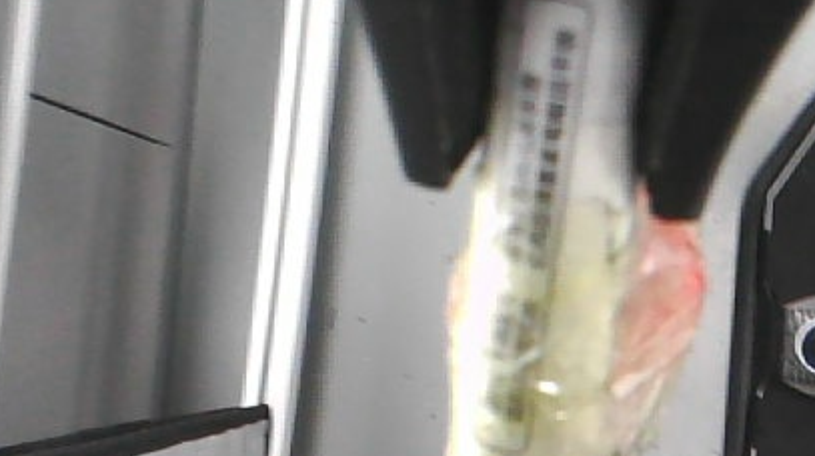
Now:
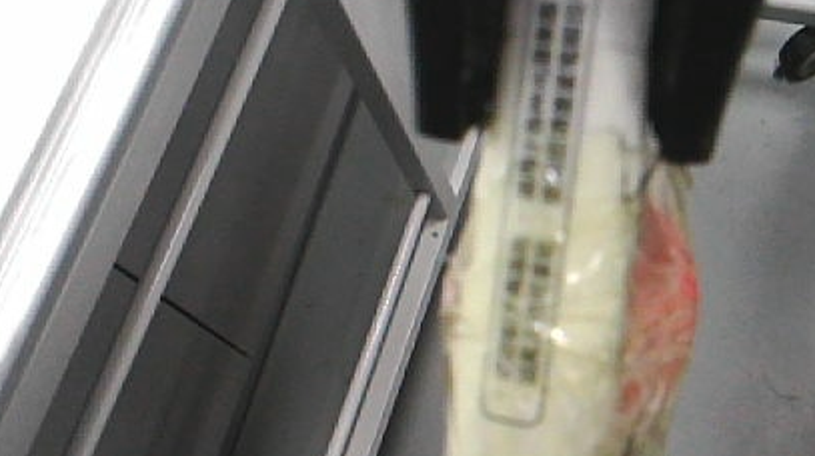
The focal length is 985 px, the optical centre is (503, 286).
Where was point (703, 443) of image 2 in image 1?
hidden
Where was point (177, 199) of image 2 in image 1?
[10, 19]
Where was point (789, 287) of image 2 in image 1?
out of view
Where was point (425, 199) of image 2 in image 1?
out of view
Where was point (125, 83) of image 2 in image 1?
out of view
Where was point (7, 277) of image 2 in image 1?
out of view
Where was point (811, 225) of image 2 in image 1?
out of view
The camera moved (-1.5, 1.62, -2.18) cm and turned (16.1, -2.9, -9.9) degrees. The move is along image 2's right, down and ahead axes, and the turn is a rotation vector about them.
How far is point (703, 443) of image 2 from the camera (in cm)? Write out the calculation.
Match in image 1: hidden, so can't triangulate
Depth ≈ 104.8 cm
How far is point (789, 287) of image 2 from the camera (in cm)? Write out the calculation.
Match in image 1: out of view, so can't triangulate
Depth ≈ 109.0 cm
